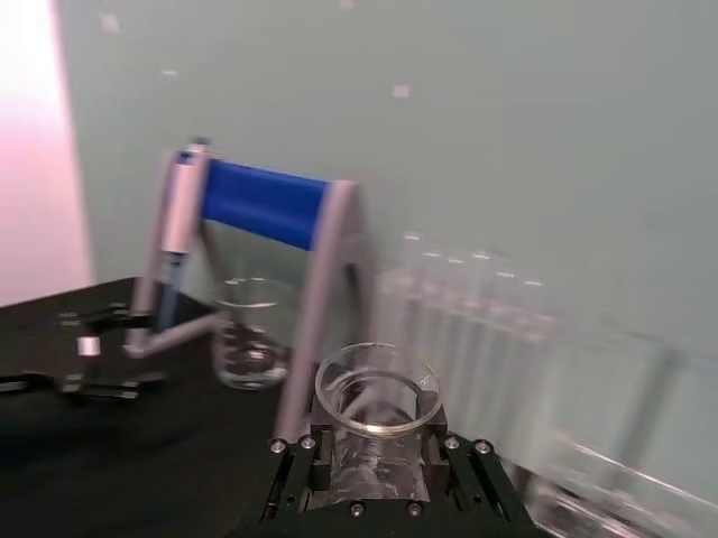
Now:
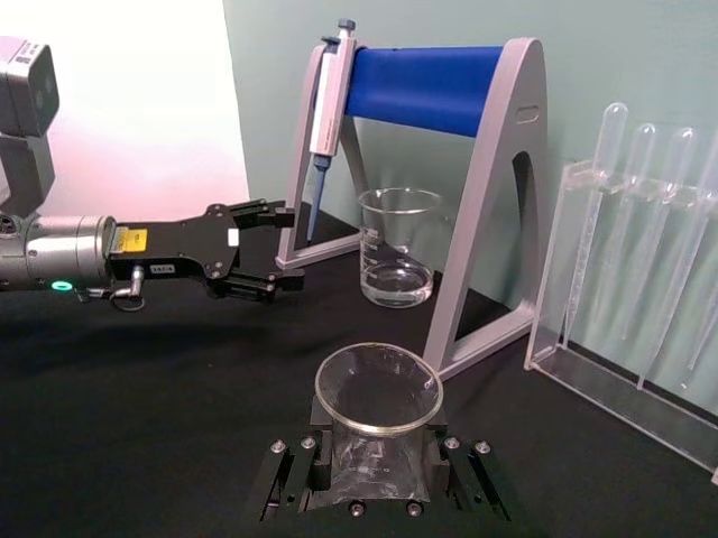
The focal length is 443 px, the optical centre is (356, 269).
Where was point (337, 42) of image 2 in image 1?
[190, 155]
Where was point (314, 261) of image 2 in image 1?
[170, 347]
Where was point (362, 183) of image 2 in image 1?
[216, 270]
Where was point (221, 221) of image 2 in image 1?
[72, 327]
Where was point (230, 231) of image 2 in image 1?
[85, 339]
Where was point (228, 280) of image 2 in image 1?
[86, 392]
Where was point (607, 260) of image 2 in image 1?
[419, 341]
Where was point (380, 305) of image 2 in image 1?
[236, 388]
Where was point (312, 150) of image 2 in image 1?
[165, 248]
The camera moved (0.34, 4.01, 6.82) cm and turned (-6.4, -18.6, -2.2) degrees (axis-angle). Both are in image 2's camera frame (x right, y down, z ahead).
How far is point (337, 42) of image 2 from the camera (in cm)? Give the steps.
Same point in image 1: (190, 155)
Lens distortion: small
With the camera's turn undone = (190, 155) rotated by (6.4, 18.6, 2.2) degrees = (343, 106)
Parallax in y = 106 − 42 = 64 px
Pixels from centre = 106 − 269 = -163 px
Depth = (focal length × move down − pixels from centre × move ahead) / parallax = (443 × 4.01 − (-163) × 6.82) / 64 = (1776.43 − (-1111.66)) / 64 = 2888.09 / 64 = 45.1 cm
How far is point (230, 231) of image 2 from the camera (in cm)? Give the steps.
Same point in image 1: (85, 339)
Lens distortion: small
With the camera's turn undone = (85, 339) rotated by (6.4, 18.6, 2.2) degrees = (255, 277)
Parallax in y = 277 − 231 = 46 px
Pixels from centre = 277 − 269 = 8 px
Depth = (focal length × move down − pixels from centre × move ahead) / parallax = (443 × 4.01 − 8 × 6.82) / 46 = (1776.43 − 54.56) / 46 = 1721.87 / 46 = 37.4 cm
